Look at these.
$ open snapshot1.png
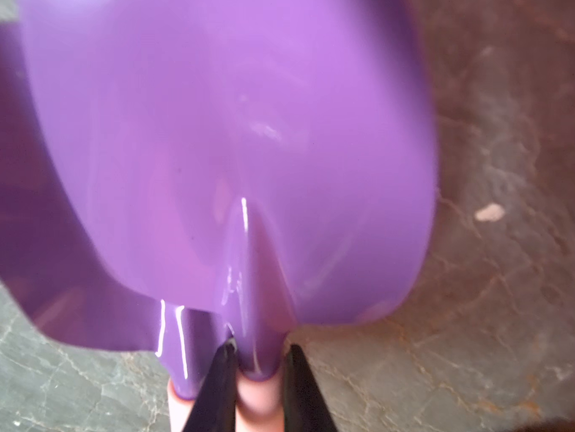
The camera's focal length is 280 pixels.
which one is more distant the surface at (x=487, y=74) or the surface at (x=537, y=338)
the surface at (x=537, y=338)
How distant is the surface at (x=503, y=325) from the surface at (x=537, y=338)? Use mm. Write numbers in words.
fifteen millimetres
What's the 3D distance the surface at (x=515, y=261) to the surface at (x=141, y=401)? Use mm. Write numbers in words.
one hundred forty-six millimetres
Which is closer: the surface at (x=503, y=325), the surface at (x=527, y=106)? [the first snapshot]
the surface at (x=527, y=106)
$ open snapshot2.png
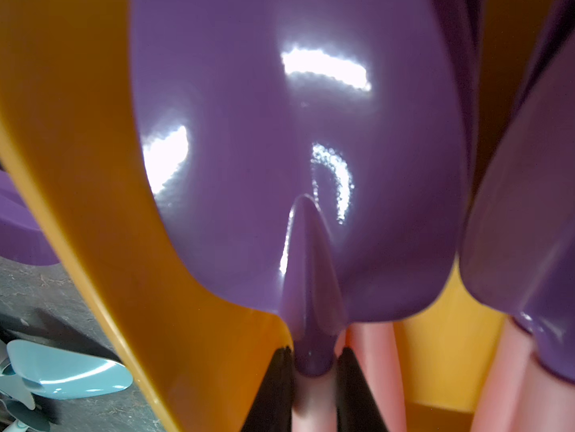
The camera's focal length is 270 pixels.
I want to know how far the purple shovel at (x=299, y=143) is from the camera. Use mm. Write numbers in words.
sixty millimetres
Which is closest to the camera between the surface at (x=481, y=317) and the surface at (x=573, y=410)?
the surface at (x=573, y=410)
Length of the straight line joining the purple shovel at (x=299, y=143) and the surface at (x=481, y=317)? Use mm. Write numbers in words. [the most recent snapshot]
one hundred five millimetres
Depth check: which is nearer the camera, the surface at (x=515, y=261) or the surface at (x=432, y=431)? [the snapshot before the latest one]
the surface at (x=515, y=261)
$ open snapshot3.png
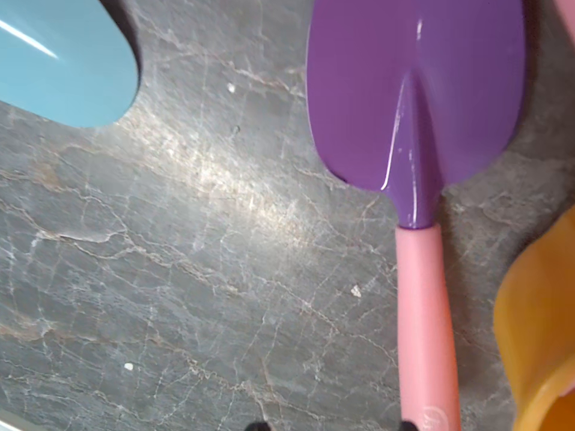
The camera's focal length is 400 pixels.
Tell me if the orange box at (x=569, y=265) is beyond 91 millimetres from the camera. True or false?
true
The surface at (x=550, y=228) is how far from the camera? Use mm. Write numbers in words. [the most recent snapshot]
one hundred forty-four millimetres
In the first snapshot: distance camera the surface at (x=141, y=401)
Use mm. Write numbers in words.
one hundred seventeen millimetres
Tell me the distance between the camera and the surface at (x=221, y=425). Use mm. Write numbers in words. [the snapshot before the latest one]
one hundred millimetres
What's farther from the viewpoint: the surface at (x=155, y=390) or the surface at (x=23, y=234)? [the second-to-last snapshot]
the surface at (x=23, y=234)
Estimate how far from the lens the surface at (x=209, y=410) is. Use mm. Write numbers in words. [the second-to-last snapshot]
ninety-five millimetres
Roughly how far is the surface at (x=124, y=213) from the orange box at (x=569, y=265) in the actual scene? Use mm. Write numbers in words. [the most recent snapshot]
one hundred seventy millimetres
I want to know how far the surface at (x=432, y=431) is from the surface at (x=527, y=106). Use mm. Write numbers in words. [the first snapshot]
one hundred twenty-seven millimetres
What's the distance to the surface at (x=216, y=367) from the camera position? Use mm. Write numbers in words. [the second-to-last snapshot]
ninety-five millimetres
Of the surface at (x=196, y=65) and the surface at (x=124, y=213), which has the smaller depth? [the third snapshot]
the surface at (x=196, y=65)
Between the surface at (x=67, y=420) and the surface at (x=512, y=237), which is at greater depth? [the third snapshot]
the surface at (x=67, y=420)
